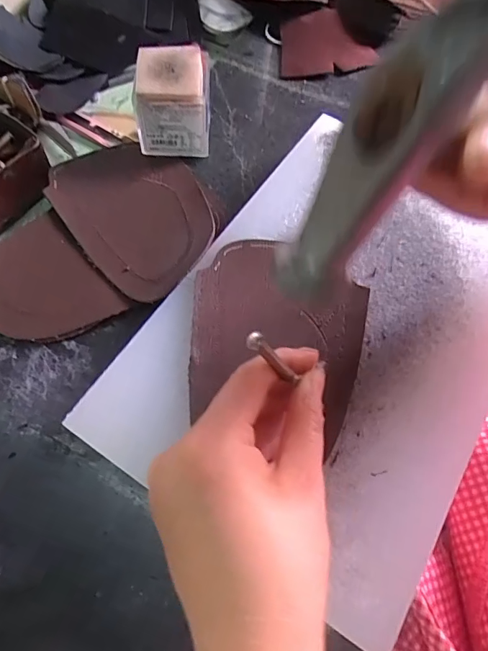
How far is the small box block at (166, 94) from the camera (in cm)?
33.9
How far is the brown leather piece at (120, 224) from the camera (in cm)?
32.0
